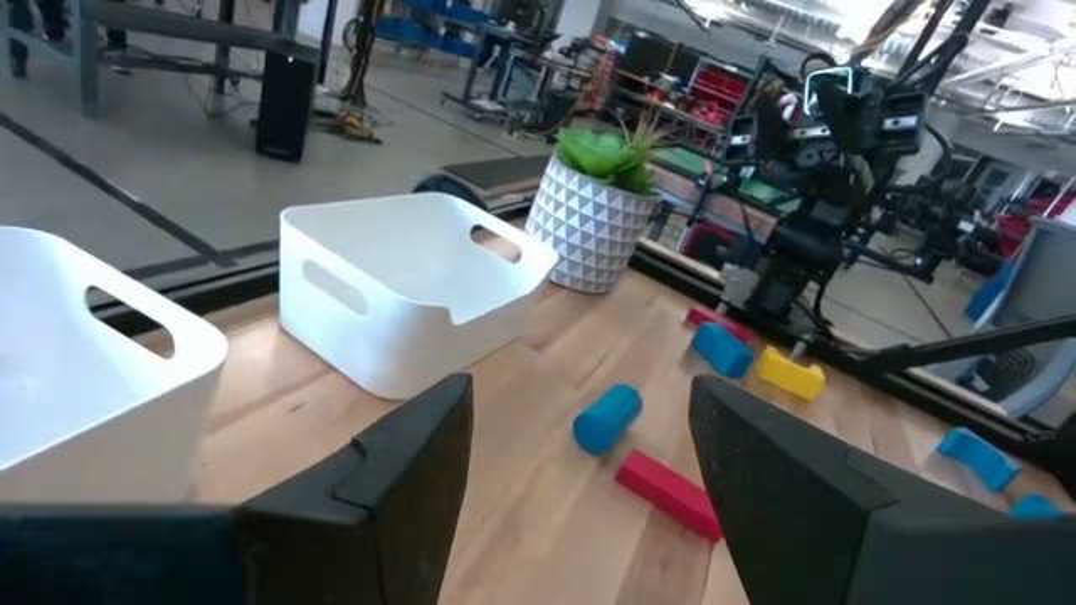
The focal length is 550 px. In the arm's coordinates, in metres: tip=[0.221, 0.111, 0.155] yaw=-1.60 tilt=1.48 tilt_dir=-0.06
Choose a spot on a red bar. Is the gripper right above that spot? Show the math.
Red bar: at (648, 478)
Going straight down, the gripper lands: below the image
Offset right in the image ≈ 0.117 m
Offset up in the image ≈ 0.185 m
Image right, in the arm's axes = (cos(yaw), sin(yaw)) = (cos(-1.60), sin(-1.60)) = (-0.029, -1.000)
Image up, in the arm's axes = (-sin(yaw), cos(yaw)) = (1.000, -0.029)
Move = offset right × image right + offset up × image up = 0.117 × (-0.029, -1.000) + 0.185 × (1.000, -0.029) = (0.182, -0.122) m
Target = tip + move = (0.221, 0.111) + (0.182, -0.122) = (0.403, -0.011) m
Length of the move = √(0.182² + (-0.122)²) = 0.219 m
Lined up (within 0.02 m)? 0.219 ≥ 0.02, so no
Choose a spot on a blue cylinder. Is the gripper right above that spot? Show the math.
Blue cylinder: at (602, 420)
Going straight down, the gripper lands: below the image
Offset right in the image ≈ 0.083 m
Offset up in the image ≈ 0.217 m
Image right, in the arm's axes = (cos(yaw), sin(yaw)) = (cos(-1.60), sin(-1.60)) = (-0.029, -1.000)
Image up, in the arm's axes = (-sin(yaw), cos(yaw)) = (1.000, -0.029)
Move = offset right × image right + offset up × image up = 0.083 × (-0.029, -1.000) + 0.217 × (1.000, -0.029) = (0.215, -0.089) m
Target = tip + move = (0.221, 0.111) + (0.215, -0.089) = (0.436, 0.022) m
Length of the move = √(0.215² + (-0.089)²) = 0.233 m
Lined up (within 0.02 m)? 0.233 ≥ 0.02, so no
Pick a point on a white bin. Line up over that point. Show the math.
White bin: at (406, 301)
Going straight down, the gripper lands: below the image
Offset right in the image ≈ -0.064 m
Offset up in the image ≈ 0.197 m
Image right, in the arm's axes = (cos(yaw), sin(yaw)) = (cos(-1.60), sin(-1.60)) = (-0.029, -1.000)
Image up, in the arm's axes = (-sin(yaw), cos(yaw)) = (1.000, -0.029)
Move = offset right × image right + offset up × image up = -0.064 × (-0.029, -1.000) + 0.197 × (1.000, -0.029) = (0.199, 0.058) m
Target = tip + move = (0.221, 0.111) + (0.199, 0.058) = (0.420, 0.169) m
Length of the move = √(0.199² + 0.058²) = 0.207 m
Lined up before moving (within 0.02 m)? 0.207 ≥ 0.02, so no
